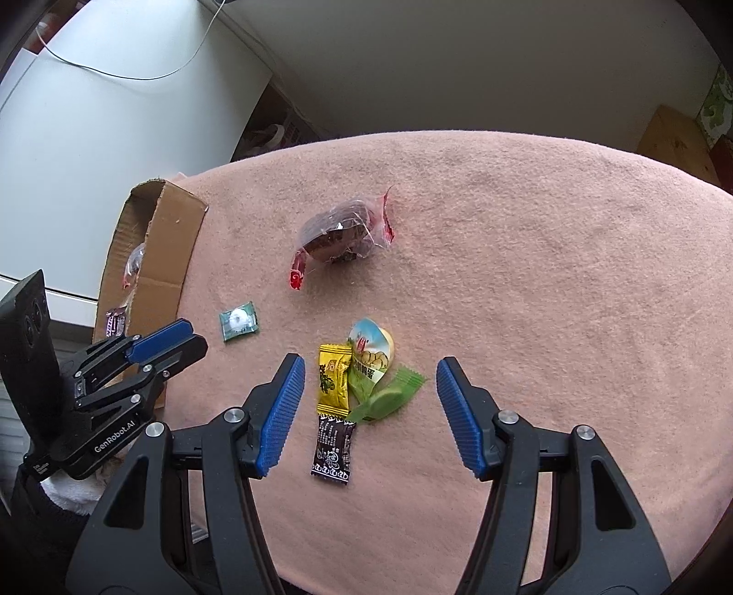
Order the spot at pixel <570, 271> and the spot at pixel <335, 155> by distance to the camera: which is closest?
Of the spot at pixel <570, 271> and the spot at pixel <335, 155>, the shallower in depth is the spot at pixel <570, 271>.

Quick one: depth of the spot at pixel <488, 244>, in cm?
The spot at pixel <488, 244> has a depth from the camera of 15.3 cm.

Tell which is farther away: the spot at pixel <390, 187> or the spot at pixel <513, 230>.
In this photo, of the spot at pixel <390, 187> and the spot at pixel <513, 230>, the more distant one is the spot at pixel <390, 187>.

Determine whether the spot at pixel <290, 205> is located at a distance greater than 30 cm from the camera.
No.

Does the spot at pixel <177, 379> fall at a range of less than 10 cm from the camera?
No.

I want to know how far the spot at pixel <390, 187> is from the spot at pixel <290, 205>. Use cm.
The direct distance between the spot at pixel <390, 187> and the spot at pixel <290, 205> works out to 8.9 cm.

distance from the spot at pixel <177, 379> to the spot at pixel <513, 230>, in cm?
The vector from the spot at pixel <177, 379> to the spot at pixel <513, 230> has a length of 33.1 cm.

